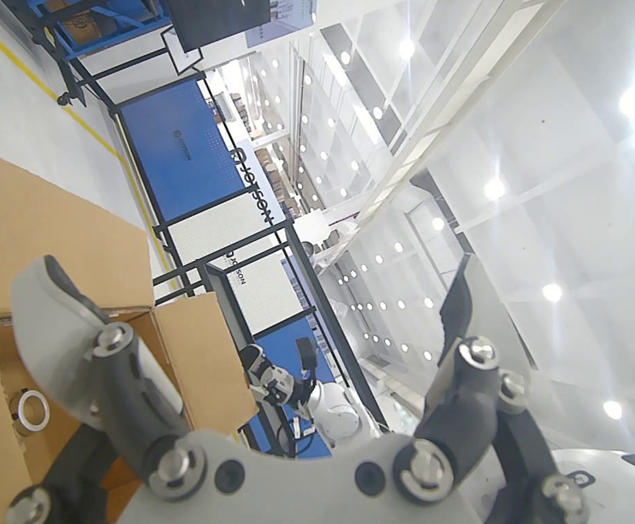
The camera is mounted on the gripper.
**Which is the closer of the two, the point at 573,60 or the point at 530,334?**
The point at 573,60.

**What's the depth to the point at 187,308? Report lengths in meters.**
About 0.55m.

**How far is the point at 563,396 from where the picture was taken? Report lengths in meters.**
About 5.03m.

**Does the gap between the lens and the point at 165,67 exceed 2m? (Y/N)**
Y.

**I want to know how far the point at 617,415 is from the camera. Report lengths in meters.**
About 4.51m.

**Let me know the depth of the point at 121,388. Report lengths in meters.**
About 0.07m.

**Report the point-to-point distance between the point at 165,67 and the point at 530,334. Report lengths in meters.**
About 6.21m.

